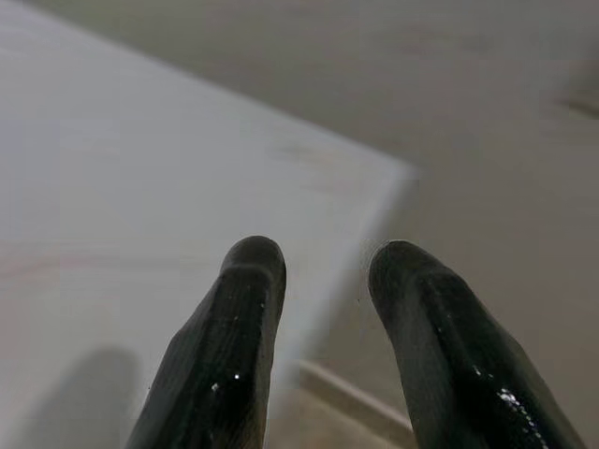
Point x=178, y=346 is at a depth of 6.3 centimetres.
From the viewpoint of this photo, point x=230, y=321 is 6.3 centimetres away.
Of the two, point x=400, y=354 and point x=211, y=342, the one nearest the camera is point x=211, y=342.
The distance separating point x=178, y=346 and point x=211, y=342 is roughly 0.7 centimetres.
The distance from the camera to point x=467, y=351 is 6.0 centimetres.
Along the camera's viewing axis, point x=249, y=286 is 7.0 centimetres out.
